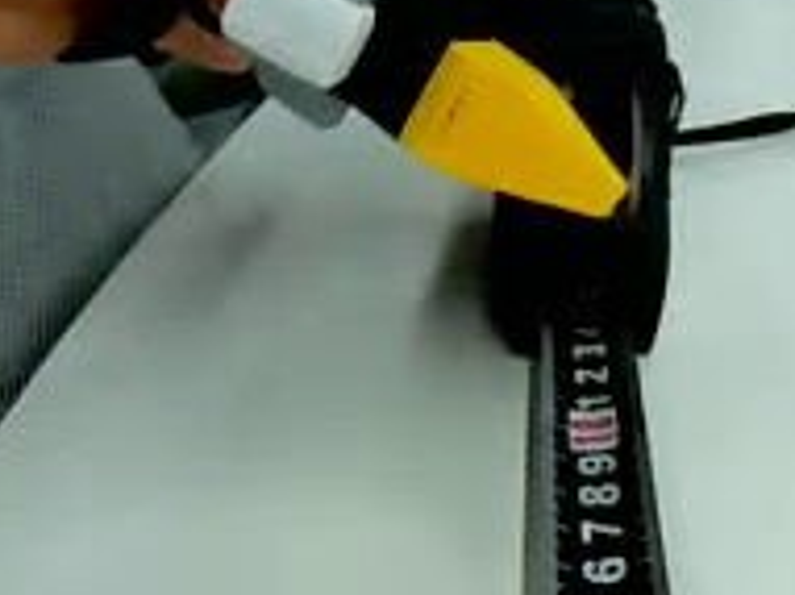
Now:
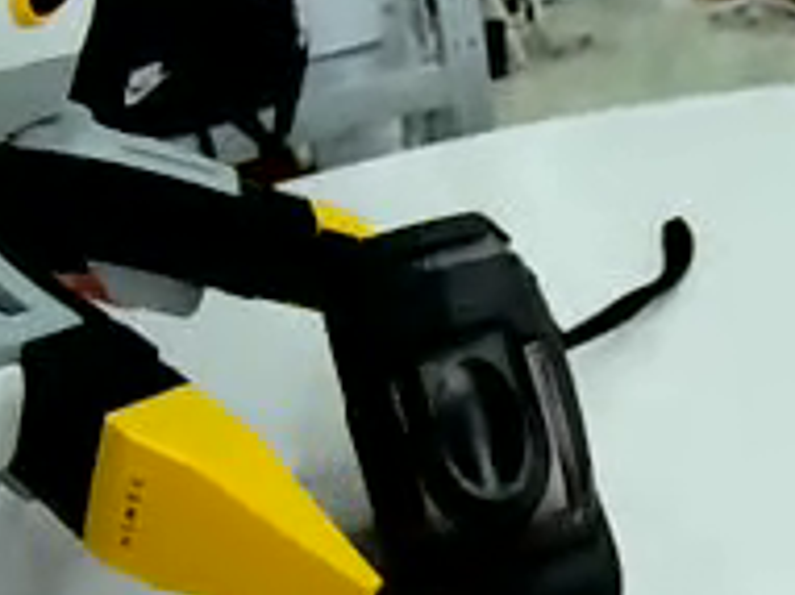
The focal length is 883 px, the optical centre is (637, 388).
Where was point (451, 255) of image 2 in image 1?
[609, 7]
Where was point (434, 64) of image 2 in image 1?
out of view
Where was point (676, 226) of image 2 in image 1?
out of view
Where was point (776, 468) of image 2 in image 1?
out of view
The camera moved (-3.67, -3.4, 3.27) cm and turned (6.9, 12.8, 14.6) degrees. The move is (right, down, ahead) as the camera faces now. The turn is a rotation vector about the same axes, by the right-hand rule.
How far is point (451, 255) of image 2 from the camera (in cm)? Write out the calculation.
In image 1: (609, 7)
Lens distortion: too large to triangulate
Estimated depth ≈ 17.5 cm
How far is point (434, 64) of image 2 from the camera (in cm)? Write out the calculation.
In image 1: out of view, so can't triangulate
Estimated depth ≈ 97.9 cm
